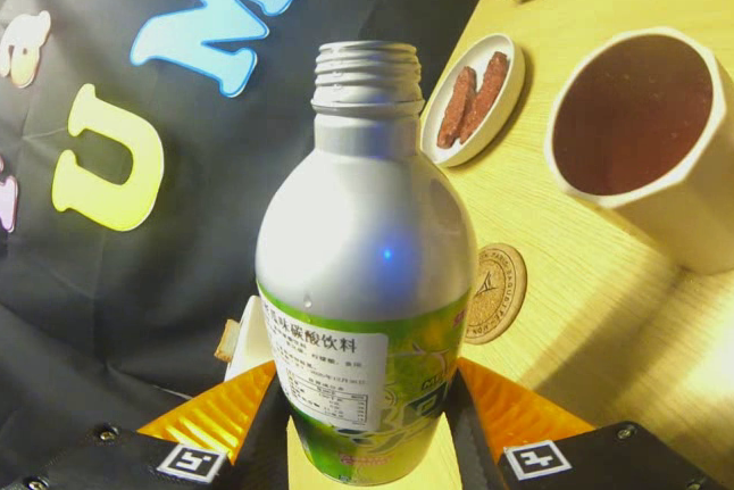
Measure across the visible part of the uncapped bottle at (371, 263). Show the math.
Real size ≈ 5.7 cm
Edges: (256, 247), (473, 278)
Size in pixels = √((473 − 256)² + (278 − 247)²) = 219 px
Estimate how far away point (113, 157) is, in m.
0.637
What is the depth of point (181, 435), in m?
0.080
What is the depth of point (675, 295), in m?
0.151
